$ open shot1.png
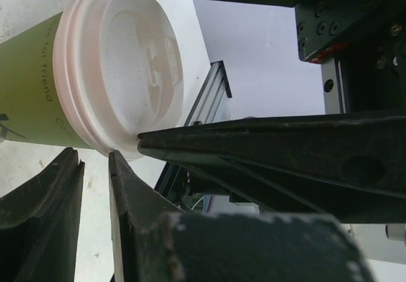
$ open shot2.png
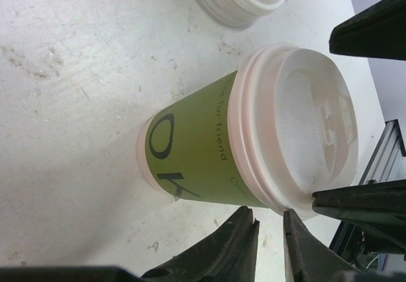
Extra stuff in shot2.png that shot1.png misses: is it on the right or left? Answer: Left
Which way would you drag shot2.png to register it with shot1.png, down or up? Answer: Up
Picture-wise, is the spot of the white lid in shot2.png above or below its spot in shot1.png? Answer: Below
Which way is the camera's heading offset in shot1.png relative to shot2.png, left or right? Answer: Right
